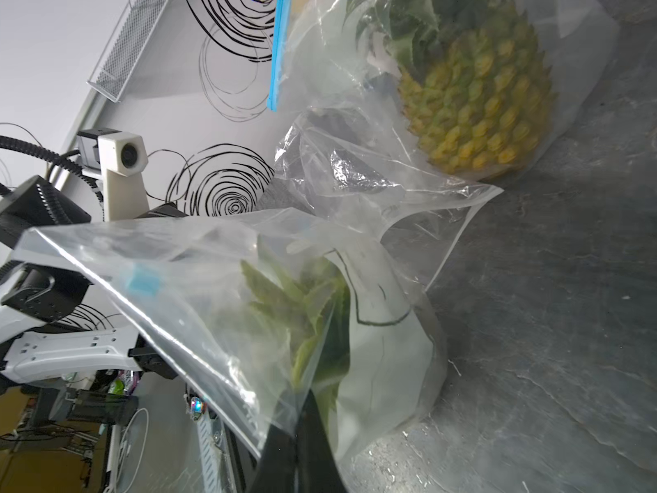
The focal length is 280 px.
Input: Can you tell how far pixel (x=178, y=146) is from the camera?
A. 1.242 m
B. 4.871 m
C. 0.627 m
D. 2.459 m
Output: C.
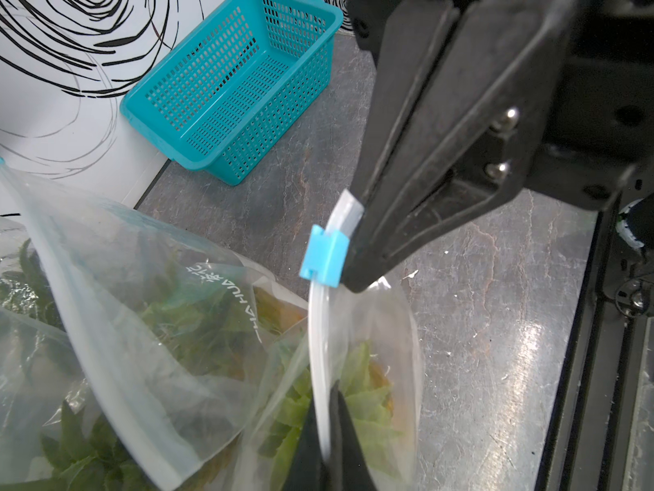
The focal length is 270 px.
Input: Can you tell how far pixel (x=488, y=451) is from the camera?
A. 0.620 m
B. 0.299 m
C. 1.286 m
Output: B.
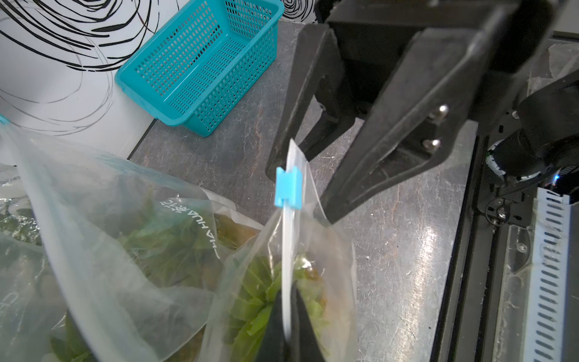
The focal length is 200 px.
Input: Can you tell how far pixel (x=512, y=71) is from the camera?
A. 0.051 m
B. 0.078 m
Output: B.
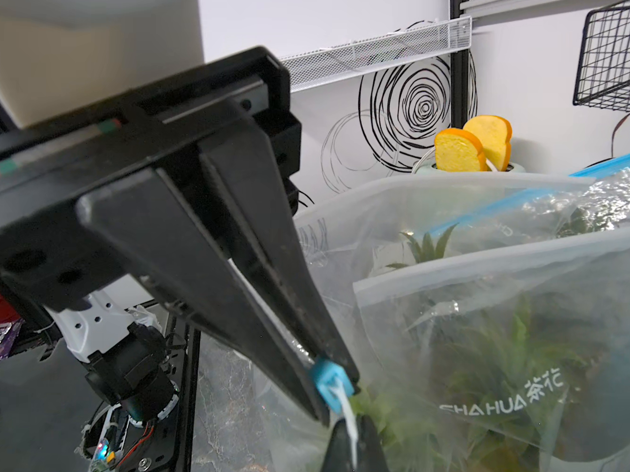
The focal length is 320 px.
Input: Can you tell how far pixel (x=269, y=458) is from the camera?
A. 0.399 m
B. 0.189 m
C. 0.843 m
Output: A.
